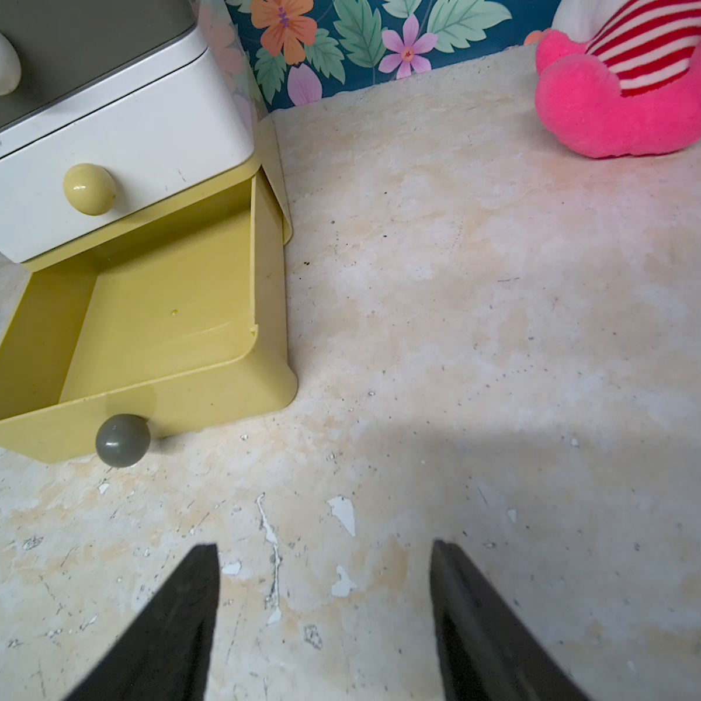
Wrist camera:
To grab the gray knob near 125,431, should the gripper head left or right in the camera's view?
left
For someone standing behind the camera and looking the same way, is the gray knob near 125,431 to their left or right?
left
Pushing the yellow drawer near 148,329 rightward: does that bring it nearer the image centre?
yes
